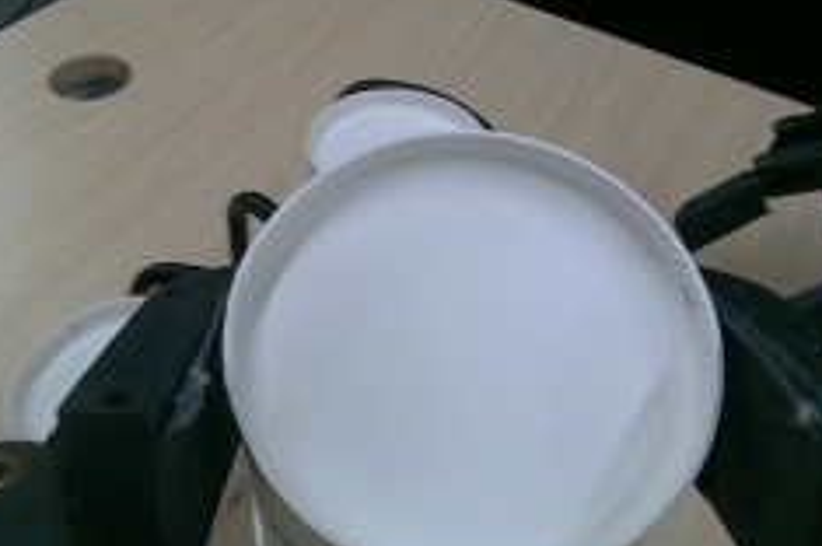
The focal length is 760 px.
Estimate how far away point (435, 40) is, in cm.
52.0
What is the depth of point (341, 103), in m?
0.233
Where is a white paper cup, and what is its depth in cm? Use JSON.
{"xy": [470, 344], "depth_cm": 8.6}
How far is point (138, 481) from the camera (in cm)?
6.9
